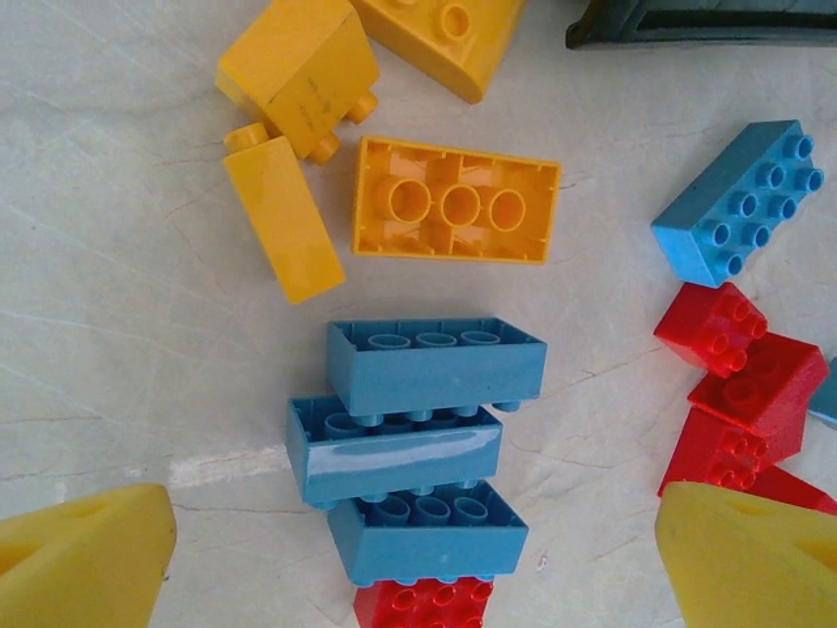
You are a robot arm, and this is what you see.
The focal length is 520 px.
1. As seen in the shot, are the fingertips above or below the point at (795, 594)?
Above
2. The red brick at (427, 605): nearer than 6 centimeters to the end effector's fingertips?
No
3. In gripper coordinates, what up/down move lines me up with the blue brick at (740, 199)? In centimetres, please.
Up 2.8 centimeters
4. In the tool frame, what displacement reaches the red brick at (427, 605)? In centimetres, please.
Right 0.5 centimeters, down 10.4 centimeters and forward 5.3 centimeters
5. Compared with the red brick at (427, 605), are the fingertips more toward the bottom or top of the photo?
Top
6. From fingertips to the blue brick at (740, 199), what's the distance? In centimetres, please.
Approximately 17.4 centimeters
